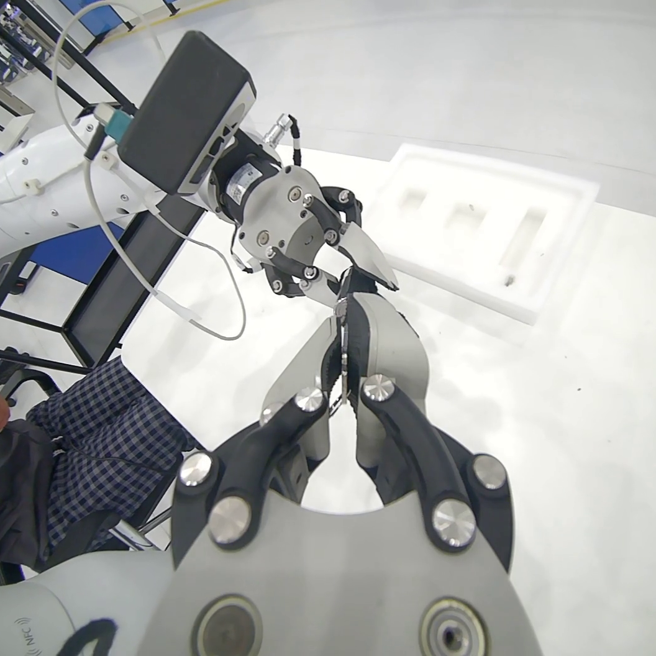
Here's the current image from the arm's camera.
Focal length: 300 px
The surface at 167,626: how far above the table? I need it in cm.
It's 36.7 centimeters up.
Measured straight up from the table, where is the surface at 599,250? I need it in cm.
It's 0.0 centimeters up.
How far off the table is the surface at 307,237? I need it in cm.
It's 24.3 centimeters up.
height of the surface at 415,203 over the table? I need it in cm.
Its height is 3.0 centimeters.
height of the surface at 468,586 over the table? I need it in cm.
It's 34.6 centimeters up.
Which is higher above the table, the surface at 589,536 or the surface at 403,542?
The surface at 403,542 is higher.
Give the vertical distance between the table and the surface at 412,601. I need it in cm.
Its height is 35.0 centimeters.
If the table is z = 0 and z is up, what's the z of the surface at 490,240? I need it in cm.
It's 3.1 centimeters up.
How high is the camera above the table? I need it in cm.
The camera is at 41.4 centimeters.
